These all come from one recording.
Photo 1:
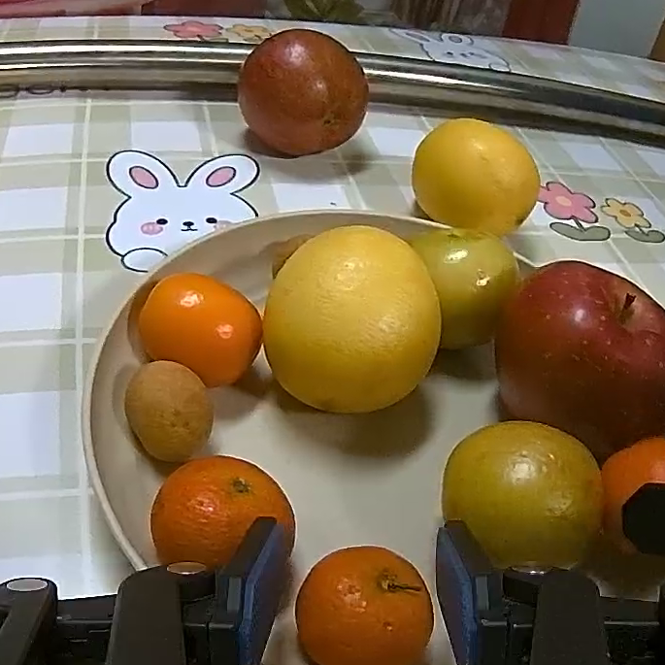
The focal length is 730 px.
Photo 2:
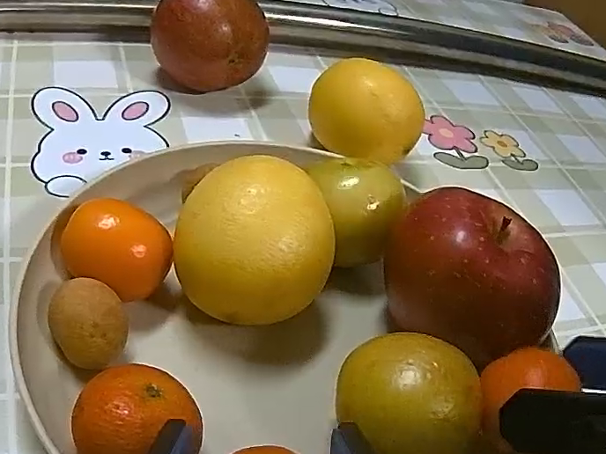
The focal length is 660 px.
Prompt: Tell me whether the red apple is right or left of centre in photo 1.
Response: right

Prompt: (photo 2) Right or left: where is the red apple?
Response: right

